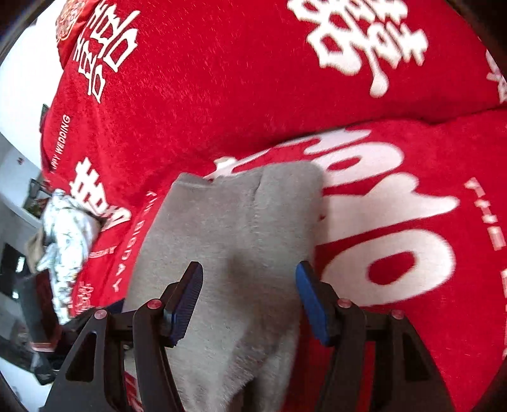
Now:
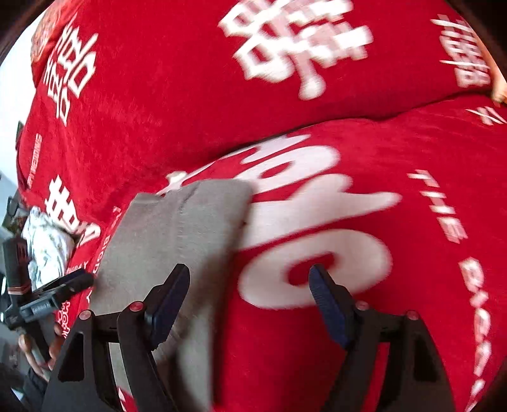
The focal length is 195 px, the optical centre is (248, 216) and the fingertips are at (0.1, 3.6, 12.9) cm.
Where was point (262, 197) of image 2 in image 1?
[335, 191]
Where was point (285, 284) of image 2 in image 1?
[368, 282]
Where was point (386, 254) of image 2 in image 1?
[451, 256]
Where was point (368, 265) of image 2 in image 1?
[437, 266]
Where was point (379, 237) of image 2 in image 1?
[445, 239]
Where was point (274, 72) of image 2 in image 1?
[346, 63]
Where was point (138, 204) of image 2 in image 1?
[183, 188]
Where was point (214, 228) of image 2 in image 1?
[292, 220]
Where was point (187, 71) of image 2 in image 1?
[252, 51]
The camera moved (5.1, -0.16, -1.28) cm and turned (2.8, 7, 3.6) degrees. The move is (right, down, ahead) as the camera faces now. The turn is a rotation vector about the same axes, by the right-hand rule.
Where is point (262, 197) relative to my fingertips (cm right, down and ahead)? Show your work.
Same point in image 1: (335, 191)
Lens distortion: too large to triangulate
Depth: about 21.9 cm
Right of the camera = (x - centre x) * depth / focal length = (262 - 248) * 21.9 / 195 = 1.6 cm
Down from the camera = (y - centre y) * depth / focal length = (197 - 216) * 21.9 / 195 = -2.1 cm
From the fingertips = (right, down, depth) - fingertips = (1.6, -2.1, 21.9) - (0.1, 3.6, 12.9) = (1.5, -5.7, 9.0) cm
Would closing now pinch that exact spot? no
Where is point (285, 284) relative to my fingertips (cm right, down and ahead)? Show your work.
Same point in image 1: (368, 282)
Lens distortion: too large to triangulate
Depth: about 14.7 cm
Right of the camera: about 3.0 cm
Down from the camera: about 5.4 cm
From the fingertips = (right, down, depth) - fingertips = (3.0, 5.4, 14.7) - (0.1, 3.6, 12.9) = (2.9, 1.8, 1.8) cm
Would closing now pinch that exact spot? no
